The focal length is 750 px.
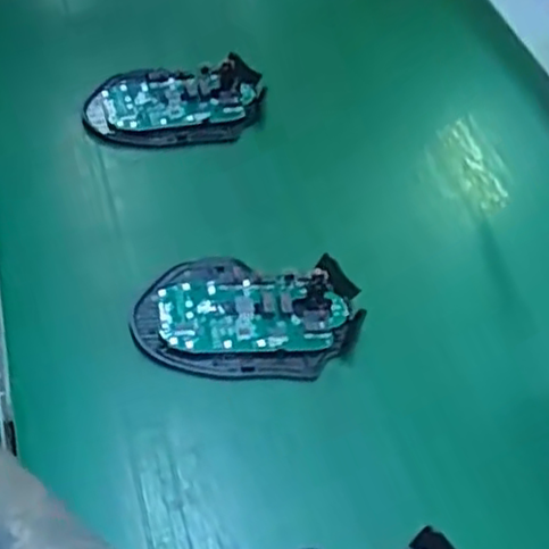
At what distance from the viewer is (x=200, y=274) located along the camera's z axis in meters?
0.411

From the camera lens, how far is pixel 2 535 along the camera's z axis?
245 millimetres

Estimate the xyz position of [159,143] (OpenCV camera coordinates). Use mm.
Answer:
(-74, -83, 480)

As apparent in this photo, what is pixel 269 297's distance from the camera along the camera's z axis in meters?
0.402

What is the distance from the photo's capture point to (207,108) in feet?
1.643

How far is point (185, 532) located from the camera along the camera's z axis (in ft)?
1.057

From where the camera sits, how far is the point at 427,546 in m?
0.325

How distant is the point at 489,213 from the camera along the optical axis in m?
0.488

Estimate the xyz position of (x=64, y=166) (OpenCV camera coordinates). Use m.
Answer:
(-0.140, -0.071, 0.491)

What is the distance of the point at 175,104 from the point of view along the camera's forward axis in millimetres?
499

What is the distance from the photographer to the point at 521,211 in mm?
499
